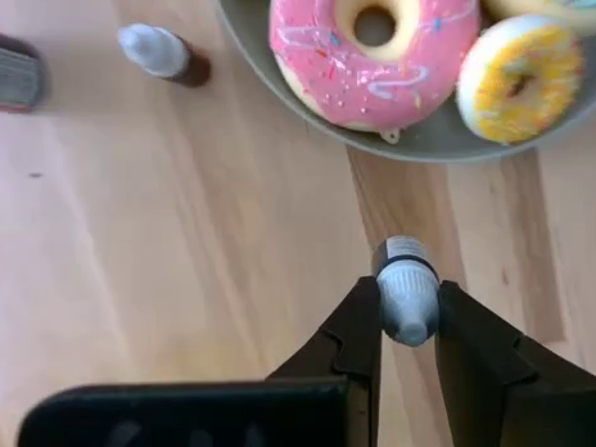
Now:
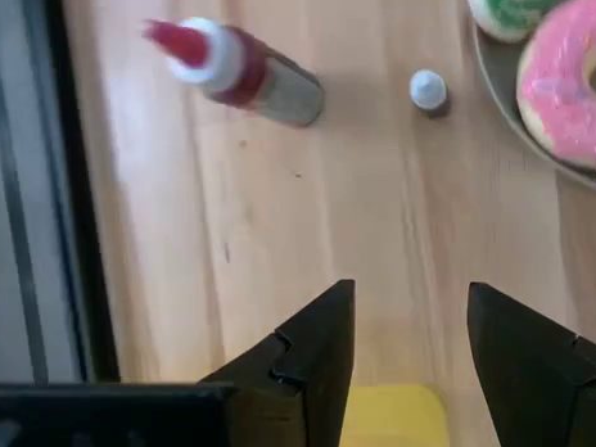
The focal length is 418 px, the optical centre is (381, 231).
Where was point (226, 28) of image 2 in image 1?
out of view
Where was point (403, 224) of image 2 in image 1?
[182, 219]
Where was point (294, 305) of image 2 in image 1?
[69, 336]
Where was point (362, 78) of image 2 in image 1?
[92, 40]
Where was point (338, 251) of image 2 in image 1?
[109, 262]
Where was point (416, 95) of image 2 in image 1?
[139, 60]
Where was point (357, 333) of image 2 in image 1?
[154, 355]
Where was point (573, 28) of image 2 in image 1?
out of view
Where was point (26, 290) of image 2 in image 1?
out of view
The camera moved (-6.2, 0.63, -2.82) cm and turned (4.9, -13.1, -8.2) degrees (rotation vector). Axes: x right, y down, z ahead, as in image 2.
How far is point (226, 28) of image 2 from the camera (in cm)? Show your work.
Match in image 1: out of view, so can't triangulate
Estimated depth ≈ 17.1 cm
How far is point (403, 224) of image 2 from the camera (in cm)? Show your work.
Match in image 1: (182, 219)
Lens distortion: small
Without the rotation = (182, 219) rotated by (-4.9, 13.1, 8.2) degrees = (290, 235)
Parallax in x = 290 - 403 = -113 px
Pixels from centre = 290 - 381 = -91 px
Depth = (focal length · move right - pixels from centre · move ahead) / parallax = (418 · (-6.2) - (-91) · (-2.82)) / (-113) = (-2591.6 - 256.62) / (-113) = -2848.22 / (-113) = 25.2 cm
